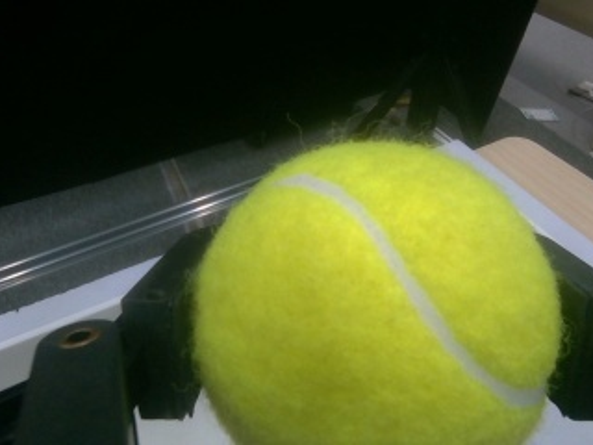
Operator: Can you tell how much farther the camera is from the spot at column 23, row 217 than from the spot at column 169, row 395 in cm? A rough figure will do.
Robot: 114 centimetres.
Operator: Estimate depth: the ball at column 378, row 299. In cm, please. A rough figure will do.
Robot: 5 centimetres.
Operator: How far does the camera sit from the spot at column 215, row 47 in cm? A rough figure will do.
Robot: 105 centimetres.
